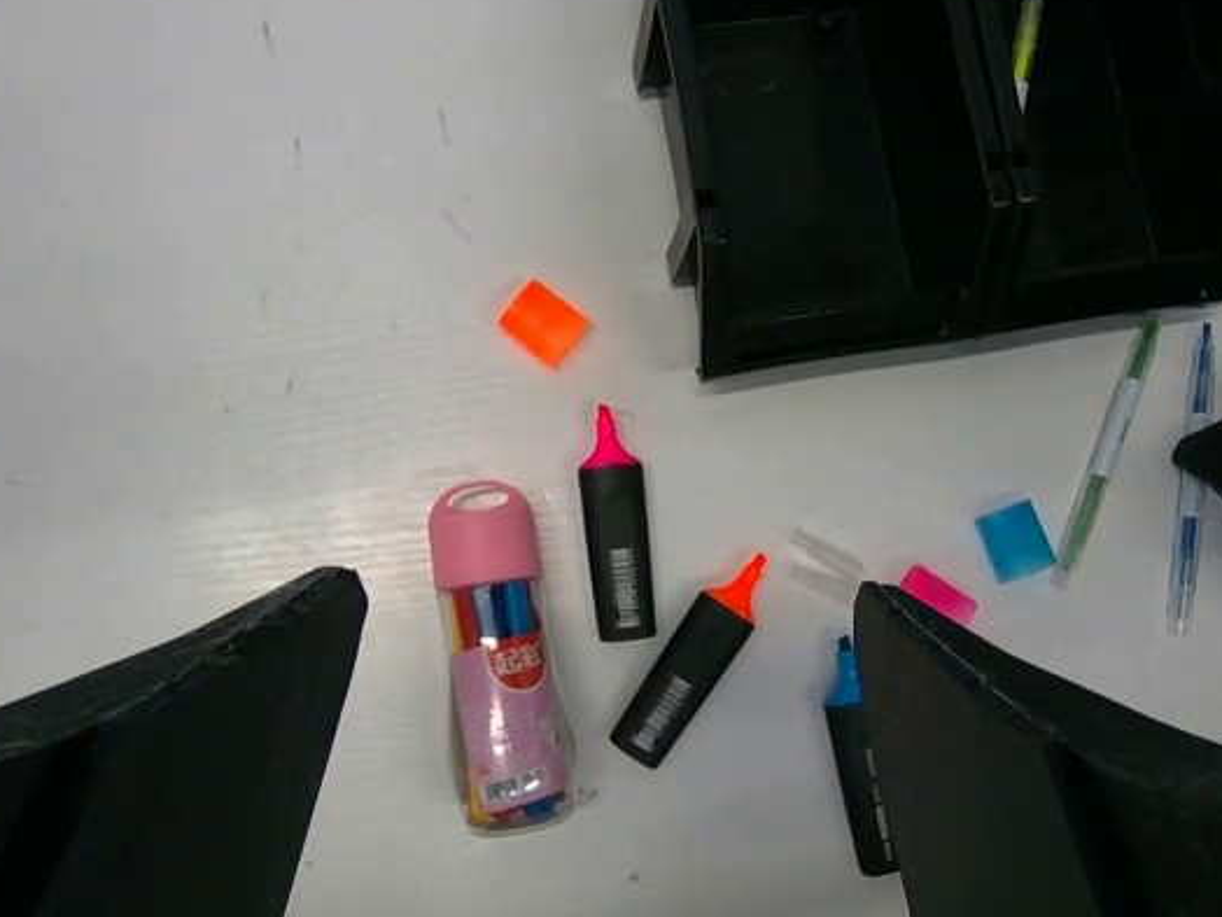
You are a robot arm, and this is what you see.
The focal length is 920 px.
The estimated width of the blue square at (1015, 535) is 2.6 cm.
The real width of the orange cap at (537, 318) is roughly 3.2 cm.
